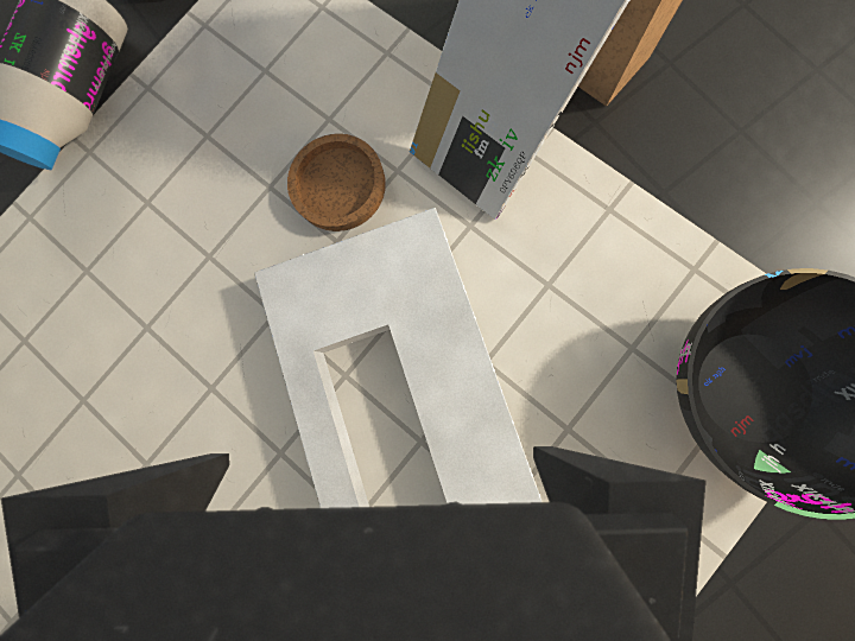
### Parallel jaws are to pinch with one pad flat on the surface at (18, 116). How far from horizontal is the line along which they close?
~50 deg.

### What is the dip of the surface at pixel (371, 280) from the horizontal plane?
~0 deg.

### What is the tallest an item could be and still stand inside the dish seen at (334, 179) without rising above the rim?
~0.7 cm.

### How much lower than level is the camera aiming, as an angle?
~81 deg.

